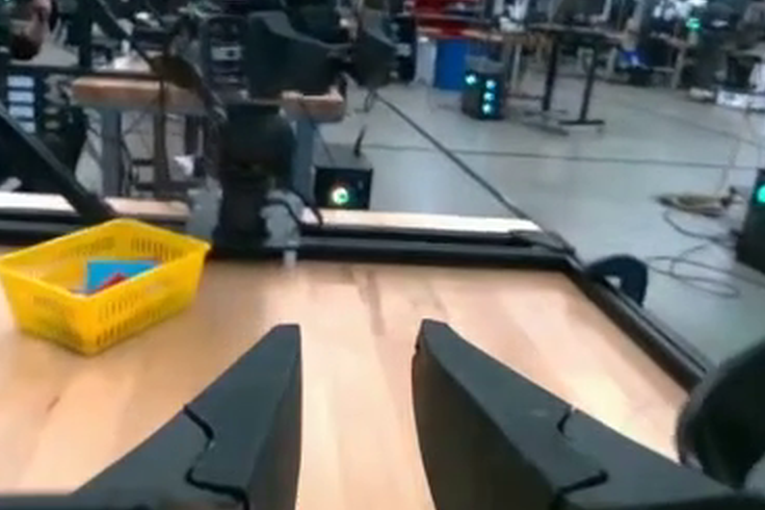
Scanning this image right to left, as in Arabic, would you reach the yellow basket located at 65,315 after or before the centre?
after
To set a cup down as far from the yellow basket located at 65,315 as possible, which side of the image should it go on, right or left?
right
